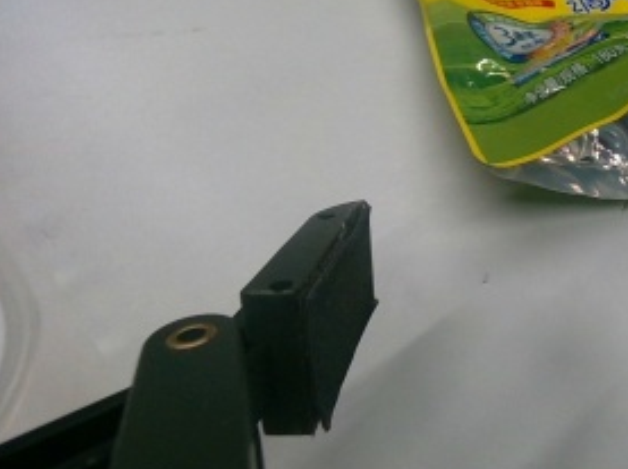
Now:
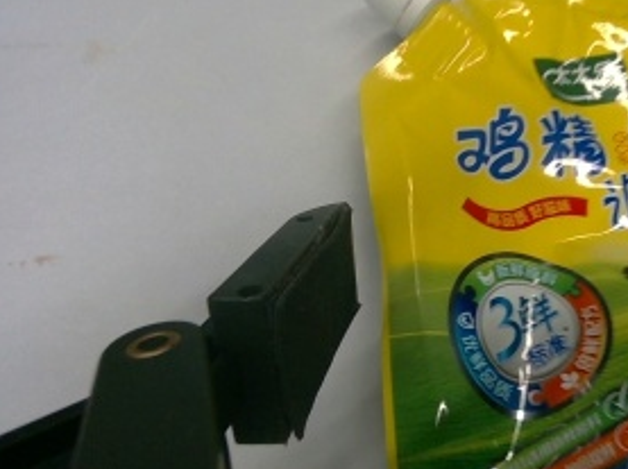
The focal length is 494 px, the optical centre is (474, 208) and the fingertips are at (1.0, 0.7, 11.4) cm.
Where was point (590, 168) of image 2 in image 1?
out of view
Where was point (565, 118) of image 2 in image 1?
out of view
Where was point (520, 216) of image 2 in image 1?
[509, 3]
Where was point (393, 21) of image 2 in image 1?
out of view
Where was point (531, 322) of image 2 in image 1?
[522, 38]
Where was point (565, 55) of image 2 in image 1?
out of view
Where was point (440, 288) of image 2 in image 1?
[461, 14]
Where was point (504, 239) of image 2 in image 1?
[500, 9]
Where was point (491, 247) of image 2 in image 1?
[492, 9]
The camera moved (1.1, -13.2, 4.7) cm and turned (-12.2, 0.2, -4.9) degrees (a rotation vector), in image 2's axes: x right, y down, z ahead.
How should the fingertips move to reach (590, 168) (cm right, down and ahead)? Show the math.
In image 1: out of view, so can't triangulate
Depth by eye ~ 15.0 cm
Right of the camera = (x - centre x) * depth / focal length = (590 - 474) * 15.0 / 494 = 3.5 cm
Down from the camera = (y - centre y) * depth / focal length = (168 - 208) * 15.0 / 494 = -1.2 cm
From the fingertips = (right, down, depth) - fingertips = (3.5, -1.2, 15.0) - (1.0, 0.7, 11.4) = (2.5, -1.9, 3.6) cm
Between the fingers? no
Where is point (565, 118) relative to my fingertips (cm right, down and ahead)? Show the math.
In image 1: out of view, so can't triangulate
Depth by eye ~ 15.5 cm
Right of the camera = (x - centre x) * depth / focal length = (565 - 474) * 15.5 / 494 = 2.9 cm
Down from the camera = (y - centre y) * depth / focal length = (118 - 208) * 15.5 / 494 = -2.8 cm
From the fingertips = (right, down, depth) - fingertips = (2.9, -2.8, 15.5) - (1.0, 0.7, 11.4) = (1.9, -3.5, 4.1) cm
Between the fingers? no
